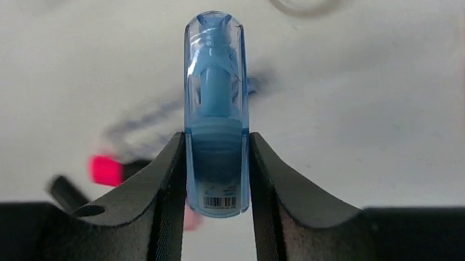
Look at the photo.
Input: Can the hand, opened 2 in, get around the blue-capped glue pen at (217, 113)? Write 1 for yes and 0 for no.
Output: 1
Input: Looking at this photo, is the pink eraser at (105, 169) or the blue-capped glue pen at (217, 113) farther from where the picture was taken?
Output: The pink eraser
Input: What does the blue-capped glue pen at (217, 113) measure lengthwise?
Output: About 7.9 cm
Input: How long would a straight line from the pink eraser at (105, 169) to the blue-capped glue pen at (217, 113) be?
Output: About 20.5 cm
